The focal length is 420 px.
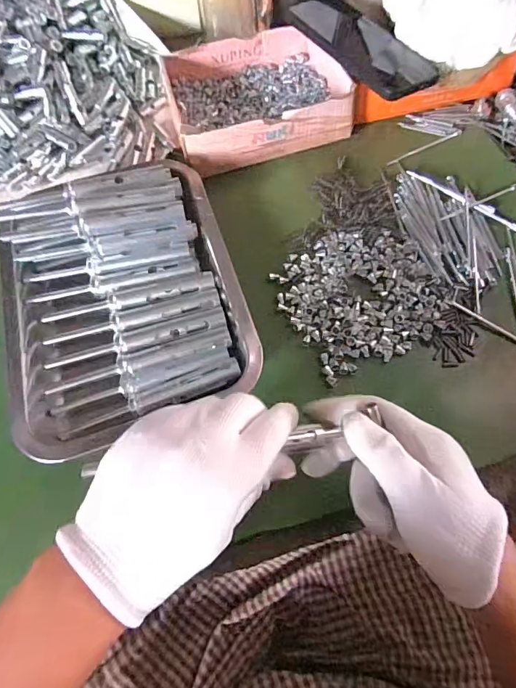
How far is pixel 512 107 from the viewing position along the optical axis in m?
0.431

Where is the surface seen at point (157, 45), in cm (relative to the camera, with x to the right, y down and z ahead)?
(-11.6, -34.8, 48.0)

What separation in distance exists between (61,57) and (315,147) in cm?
31.0

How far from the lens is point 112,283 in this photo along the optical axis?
356 millimetres

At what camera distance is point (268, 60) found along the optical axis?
1.529 ft

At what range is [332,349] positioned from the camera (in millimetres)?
349

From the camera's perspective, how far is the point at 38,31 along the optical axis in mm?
475

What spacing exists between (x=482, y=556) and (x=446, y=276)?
0.231 meters

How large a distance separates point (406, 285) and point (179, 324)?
0.198 meters

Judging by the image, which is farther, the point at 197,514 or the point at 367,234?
the point at 367,234

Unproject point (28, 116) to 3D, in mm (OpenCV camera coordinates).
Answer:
(-244, -244, 449)

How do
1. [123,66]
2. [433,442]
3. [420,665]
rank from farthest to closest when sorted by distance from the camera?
[123,66] → [420,665] → [433,442]

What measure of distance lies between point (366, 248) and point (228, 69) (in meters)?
0.268

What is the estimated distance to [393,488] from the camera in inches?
9.28

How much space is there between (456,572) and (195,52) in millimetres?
511

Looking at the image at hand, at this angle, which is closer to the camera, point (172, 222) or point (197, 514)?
point (197, 514)

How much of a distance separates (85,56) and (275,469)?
51.0 cm

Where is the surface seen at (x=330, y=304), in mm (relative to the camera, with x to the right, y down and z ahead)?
(64, -35, 364)

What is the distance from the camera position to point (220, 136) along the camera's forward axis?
387 mm

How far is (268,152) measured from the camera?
0.418 meters

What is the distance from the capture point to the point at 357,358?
0.348 meters

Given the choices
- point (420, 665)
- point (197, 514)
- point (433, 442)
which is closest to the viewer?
point (197, 514)

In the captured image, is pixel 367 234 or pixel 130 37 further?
pixel 130 37
